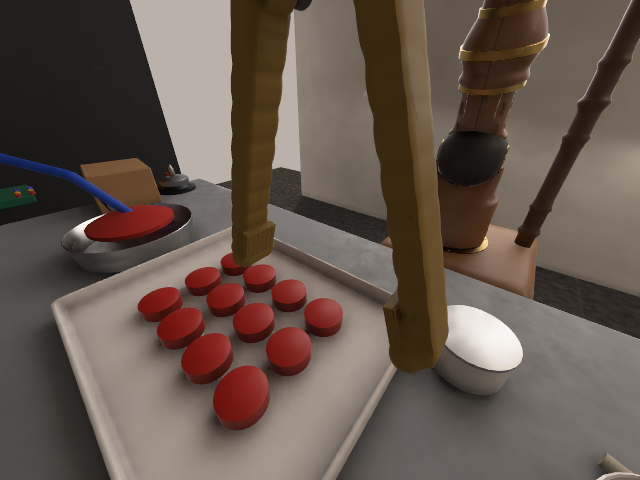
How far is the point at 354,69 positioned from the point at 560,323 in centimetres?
224.0

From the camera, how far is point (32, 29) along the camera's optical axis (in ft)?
3.631

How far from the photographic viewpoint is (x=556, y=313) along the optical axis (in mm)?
440

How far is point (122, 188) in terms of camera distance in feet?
2.669

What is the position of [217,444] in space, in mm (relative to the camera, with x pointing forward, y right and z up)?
(270, -115, -230)

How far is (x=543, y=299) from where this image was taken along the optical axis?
146.0 cm

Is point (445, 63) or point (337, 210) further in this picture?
point (337, 210)

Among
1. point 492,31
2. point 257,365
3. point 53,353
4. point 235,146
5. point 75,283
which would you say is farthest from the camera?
point 75,283

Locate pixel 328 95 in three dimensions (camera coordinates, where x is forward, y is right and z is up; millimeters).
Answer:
(2251, 80, 1355)

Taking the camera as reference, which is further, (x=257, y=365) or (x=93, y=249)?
(x=93, y=249)

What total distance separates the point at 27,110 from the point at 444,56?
2377mm

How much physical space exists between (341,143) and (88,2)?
5.957 ft

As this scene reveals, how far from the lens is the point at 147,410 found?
0.983 feet

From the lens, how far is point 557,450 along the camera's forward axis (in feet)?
0.885

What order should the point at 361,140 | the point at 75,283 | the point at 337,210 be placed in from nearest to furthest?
the point at 75,283
the point at 361,140
the point at 337,210

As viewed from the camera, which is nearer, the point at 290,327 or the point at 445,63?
the point at 290,327

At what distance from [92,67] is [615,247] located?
3.171 metres

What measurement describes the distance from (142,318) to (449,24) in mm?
2193

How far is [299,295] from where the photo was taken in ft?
1.433

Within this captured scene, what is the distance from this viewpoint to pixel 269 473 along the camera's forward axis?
249mm

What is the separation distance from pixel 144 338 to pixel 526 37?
0.805 metres

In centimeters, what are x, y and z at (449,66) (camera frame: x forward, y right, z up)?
(161.2, 87.0, 116.6)

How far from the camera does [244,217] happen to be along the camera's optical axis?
0.200 meters
